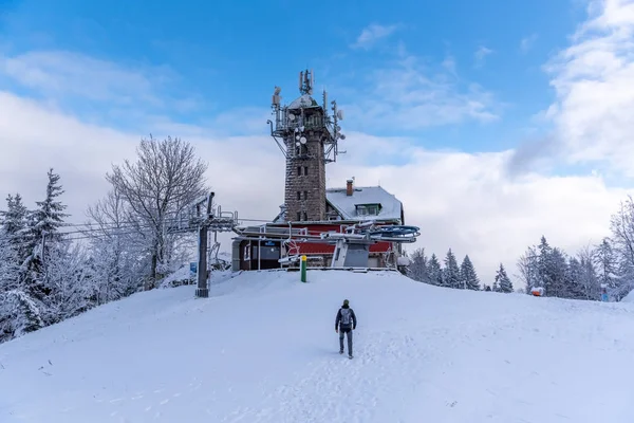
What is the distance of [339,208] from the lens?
164 feet

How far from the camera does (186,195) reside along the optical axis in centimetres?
3684

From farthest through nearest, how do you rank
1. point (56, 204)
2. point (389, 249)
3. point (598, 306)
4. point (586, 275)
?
1. point (586, 275)
2. point (389, 249)
3. point (56, 204)
4. point (598, 306)

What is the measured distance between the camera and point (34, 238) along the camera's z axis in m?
34.0

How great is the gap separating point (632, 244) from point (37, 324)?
163 feet

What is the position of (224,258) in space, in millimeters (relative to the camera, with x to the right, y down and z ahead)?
(-10467, 5323, 49156)

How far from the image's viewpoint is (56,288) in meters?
36.0

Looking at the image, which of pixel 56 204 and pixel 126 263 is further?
pixel 126 263

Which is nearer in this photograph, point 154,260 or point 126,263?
point 154,260

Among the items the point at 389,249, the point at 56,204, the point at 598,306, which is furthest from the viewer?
the point at 389,249

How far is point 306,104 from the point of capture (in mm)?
47312

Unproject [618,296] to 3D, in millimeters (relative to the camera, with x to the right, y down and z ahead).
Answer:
(27595, 7781, 39719)

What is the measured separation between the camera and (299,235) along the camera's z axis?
100 feet

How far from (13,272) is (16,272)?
10.3 inches

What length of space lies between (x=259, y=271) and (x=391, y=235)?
10222 millimetres

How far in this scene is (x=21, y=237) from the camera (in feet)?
110

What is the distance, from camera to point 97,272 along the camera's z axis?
3919 cm

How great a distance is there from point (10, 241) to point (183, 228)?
15.1 metres

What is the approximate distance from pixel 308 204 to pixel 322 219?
2204mm

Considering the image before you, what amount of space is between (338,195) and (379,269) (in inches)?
903

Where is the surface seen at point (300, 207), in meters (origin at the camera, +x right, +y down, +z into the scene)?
(-1.70, -0.38, 45.19)

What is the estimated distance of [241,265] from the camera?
40125 millimetres

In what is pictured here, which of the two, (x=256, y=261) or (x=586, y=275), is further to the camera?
(x=586, y=275)
